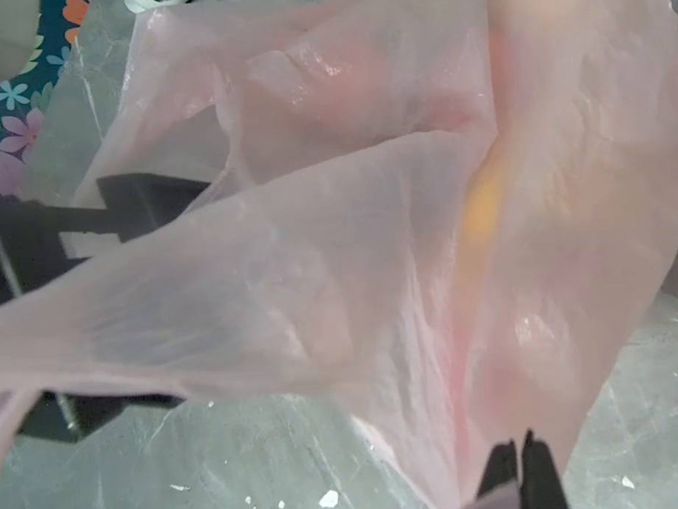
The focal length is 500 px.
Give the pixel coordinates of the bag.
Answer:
[389,214]

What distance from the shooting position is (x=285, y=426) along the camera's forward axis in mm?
367

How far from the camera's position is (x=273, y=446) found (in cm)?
36.9

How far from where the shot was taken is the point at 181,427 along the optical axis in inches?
16.84

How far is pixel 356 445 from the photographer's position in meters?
0.328

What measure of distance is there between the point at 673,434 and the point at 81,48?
702mm

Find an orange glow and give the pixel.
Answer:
[482,214]

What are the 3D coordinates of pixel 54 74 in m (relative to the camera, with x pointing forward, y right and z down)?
(0.763, -0.336, -0.220)

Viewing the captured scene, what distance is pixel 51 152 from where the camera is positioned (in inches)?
25.58

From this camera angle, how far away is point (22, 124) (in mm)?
748

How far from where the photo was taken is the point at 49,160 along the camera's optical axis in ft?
2.123

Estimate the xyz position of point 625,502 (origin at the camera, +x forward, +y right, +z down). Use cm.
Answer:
(22.2, 13.3, 11.2)

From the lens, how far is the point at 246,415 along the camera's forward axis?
1.280 ft
